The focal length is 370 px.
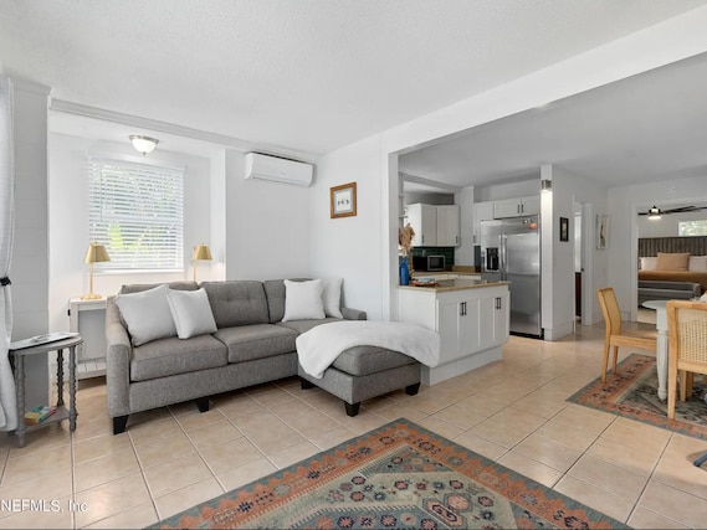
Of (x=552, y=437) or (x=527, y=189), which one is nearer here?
(x=552, y=437)

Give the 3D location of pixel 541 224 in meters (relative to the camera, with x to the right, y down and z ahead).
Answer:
(2.65, -0.58, 5.26)

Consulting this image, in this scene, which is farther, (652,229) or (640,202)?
(652,229)

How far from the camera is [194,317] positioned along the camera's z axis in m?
3.04

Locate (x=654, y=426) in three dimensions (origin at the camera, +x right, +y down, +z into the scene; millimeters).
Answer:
(2026, 1089, 2524)

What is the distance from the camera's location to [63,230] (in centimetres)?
350

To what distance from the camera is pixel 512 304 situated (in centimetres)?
556

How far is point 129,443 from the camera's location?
2295 mm

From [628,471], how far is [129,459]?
276 centimetres

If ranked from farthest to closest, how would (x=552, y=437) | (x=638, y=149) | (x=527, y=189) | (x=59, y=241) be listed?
(x=527, y=189) > (x=638, y=149) > (x=59, y=241) > (x=552, y=437)

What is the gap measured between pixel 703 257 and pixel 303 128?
9711mm

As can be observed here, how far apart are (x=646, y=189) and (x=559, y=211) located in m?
2.34

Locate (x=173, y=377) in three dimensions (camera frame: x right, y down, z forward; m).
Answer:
(-1.30, 0.81, 2.64)

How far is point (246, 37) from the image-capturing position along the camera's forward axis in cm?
214

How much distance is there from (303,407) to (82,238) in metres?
2.77

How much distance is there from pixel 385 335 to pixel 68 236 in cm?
318

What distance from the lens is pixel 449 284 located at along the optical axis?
384 cm

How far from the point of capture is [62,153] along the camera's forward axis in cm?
350

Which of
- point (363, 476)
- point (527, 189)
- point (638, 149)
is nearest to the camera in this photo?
point (363, 476)

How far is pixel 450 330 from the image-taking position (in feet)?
11.4

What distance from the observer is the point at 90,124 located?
3.30 meters

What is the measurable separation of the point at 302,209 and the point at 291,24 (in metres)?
2.77

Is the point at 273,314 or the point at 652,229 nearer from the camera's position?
the point at 273,314
